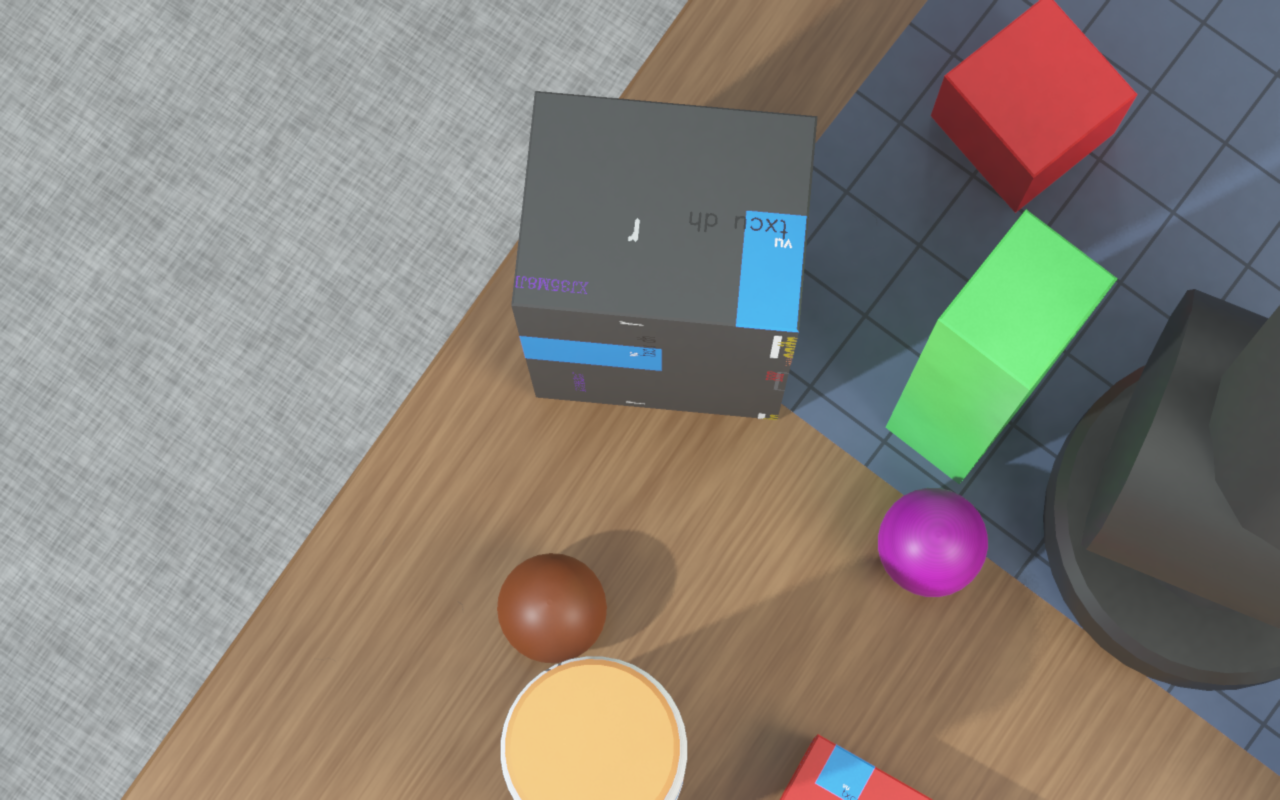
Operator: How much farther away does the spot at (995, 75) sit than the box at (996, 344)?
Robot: 15.6 centimeters.
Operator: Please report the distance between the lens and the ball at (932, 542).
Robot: 88.7 centimeters.
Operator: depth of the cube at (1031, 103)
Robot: 90.7 centimeters.
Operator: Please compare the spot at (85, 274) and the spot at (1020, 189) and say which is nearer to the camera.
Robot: The spot at (1020, 189).
